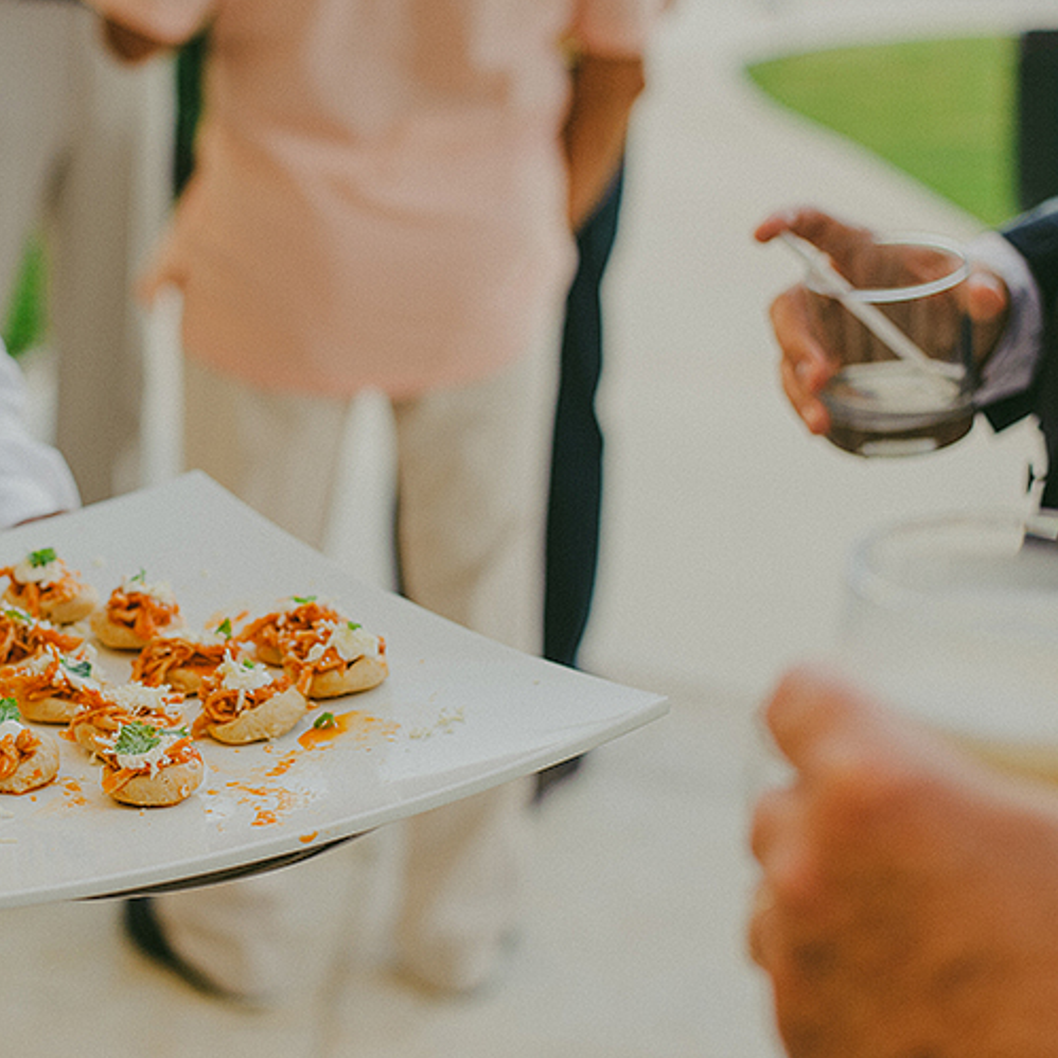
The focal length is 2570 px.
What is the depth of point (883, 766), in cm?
66.7
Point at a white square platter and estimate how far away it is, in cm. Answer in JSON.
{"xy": [64, 832], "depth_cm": 94.8}
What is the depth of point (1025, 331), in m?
1.152
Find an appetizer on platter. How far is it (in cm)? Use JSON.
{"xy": [319, 647], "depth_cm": 102.3}
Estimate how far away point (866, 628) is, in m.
0.679
